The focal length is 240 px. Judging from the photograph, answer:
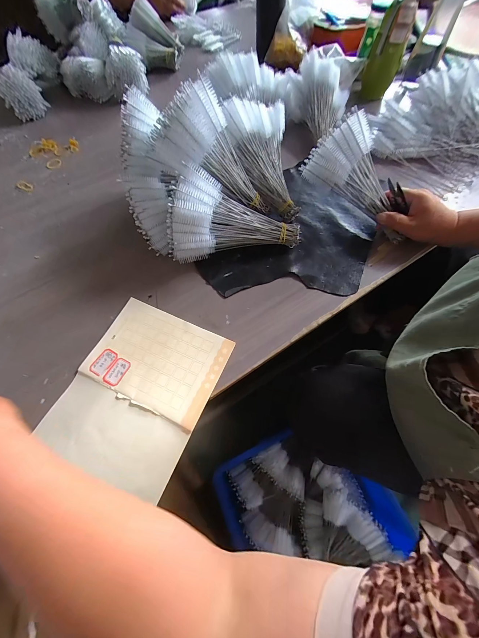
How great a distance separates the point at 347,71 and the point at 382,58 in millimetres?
86

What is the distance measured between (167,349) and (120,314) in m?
0.097

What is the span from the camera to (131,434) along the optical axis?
30.8 centimetres

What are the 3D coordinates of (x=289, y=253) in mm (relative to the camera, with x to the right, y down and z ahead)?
(87, -111, 403)

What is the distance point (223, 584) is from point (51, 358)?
0.343m

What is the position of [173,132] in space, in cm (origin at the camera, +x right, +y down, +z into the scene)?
(-7.9, -22.6, 28.7)

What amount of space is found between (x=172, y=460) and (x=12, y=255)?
455 mm

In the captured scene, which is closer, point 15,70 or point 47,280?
point 47,280

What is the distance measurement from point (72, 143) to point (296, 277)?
60.5cm

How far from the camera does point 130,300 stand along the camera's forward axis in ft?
1.263

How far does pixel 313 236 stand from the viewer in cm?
42.0

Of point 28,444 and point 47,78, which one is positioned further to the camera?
point 47,78

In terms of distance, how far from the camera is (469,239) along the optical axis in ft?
1.182

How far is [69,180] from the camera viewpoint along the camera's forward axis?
51.1 centimetres

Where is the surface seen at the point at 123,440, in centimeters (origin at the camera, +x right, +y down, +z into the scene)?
(-14.4, 15.2, 30.5)

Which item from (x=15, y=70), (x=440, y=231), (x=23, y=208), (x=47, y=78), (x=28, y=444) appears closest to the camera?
(x=28, y=444)

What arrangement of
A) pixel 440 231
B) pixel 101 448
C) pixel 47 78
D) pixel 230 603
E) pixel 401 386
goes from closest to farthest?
pixel 230 603 → pixel 401 386 → pixel 101 448 → pixel 440 231 → pixel 47 78

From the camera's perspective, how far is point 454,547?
0.145 meters

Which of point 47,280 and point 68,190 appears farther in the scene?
point 68,190

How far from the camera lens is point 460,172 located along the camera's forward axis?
0.465 meters

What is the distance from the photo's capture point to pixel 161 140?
29.4 cm

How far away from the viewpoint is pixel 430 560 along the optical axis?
0.142m

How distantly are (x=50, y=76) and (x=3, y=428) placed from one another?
2.905 ft
